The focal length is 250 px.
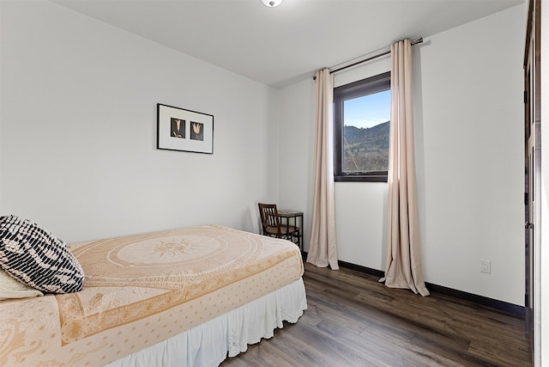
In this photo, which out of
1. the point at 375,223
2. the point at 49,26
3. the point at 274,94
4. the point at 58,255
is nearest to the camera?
the point at 58,255

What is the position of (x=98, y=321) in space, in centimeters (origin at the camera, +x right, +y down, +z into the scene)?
(-81, 63, 115)

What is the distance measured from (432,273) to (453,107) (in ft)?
5.52

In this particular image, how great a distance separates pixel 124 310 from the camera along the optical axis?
123cm

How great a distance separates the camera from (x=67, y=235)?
87.6 inches

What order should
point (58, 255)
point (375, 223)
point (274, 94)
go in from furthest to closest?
point (274, 94)
point (375, 223)
point (58, 255)

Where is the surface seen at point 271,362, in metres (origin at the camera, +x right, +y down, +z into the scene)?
(-0.02, 1.12, 1.57)

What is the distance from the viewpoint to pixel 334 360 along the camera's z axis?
159cm

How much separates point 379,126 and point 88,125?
3143 millimetres

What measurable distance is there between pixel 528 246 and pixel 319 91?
2647 mm

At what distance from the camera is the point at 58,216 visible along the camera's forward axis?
2.18 metres

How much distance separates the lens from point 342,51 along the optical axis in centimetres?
292

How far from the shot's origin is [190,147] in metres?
3.06

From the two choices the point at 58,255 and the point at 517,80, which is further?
the point at 517,80

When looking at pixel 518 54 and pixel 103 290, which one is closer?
pixel 103 290

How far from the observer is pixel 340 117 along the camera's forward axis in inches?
136

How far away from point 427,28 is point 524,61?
86 cm

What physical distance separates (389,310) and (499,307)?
978 millimetres

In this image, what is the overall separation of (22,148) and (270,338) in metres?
2.44

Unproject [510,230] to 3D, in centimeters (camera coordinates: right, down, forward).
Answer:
(205, 41, 217)

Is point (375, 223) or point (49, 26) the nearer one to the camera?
point (49, 26)

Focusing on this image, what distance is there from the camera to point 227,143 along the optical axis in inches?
137

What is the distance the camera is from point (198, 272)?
161 cm
